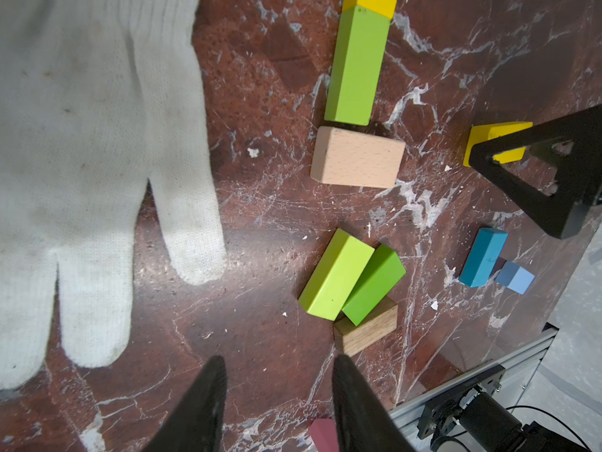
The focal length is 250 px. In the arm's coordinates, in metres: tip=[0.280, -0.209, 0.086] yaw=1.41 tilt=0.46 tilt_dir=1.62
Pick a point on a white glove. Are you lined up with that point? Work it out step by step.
White glove: at (37, 156)
Where the gripper would land: (227, 270)
Offset right in the image: about -0.071 m
Offset up in the image: about 0.070 m
Image right, in the arm's axes = (cos(yaw), sin(yaw)) = (cos(1.41), sin(1.41)) = (0.160, 0.987)
Image up, in the arm's axes = (-sin(yaw), cos(yaw)) = (-0.987, 0.160)
Move = offset right * image right + offset up * image up = -0.071 * (0.160, 0.987) + 0.070 * (-0.987, 0.160) = (-0.080, -0.059) m
New position = tip + move = (0.280, -0.209) + (-0.080, -0.059) = (0.200, -0.268) m
Length of the move = sqrt((-0.080)^2 + (-0.059)^2) = 0.099 m
Lined up (within 0.02 m)? 0.099 >= 0.02, so no
